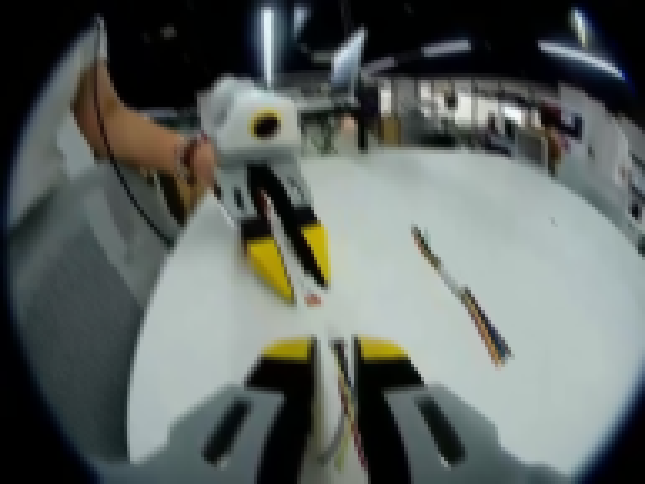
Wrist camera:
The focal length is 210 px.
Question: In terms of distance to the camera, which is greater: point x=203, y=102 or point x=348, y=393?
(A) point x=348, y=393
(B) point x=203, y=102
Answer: B

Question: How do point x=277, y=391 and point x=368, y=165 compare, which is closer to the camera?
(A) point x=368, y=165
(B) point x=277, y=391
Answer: B

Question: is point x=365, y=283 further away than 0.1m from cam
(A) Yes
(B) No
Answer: A

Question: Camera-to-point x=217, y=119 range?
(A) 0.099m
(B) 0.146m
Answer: B

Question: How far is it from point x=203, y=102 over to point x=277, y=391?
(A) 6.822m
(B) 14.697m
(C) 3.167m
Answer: A

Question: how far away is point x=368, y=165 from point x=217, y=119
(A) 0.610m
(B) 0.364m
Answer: B

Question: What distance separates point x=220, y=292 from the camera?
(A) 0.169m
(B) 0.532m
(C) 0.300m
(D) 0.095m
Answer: A

